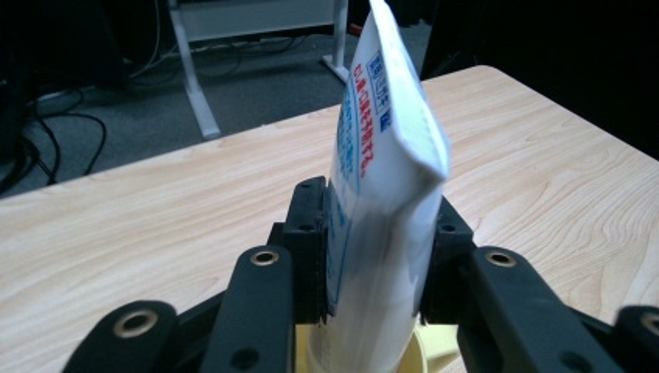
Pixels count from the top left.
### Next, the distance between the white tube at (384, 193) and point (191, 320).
About 4.5 cm

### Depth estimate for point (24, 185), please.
About 114.3 cm

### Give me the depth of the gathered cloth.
I don't see the gathered cloth anywhere in the frame.

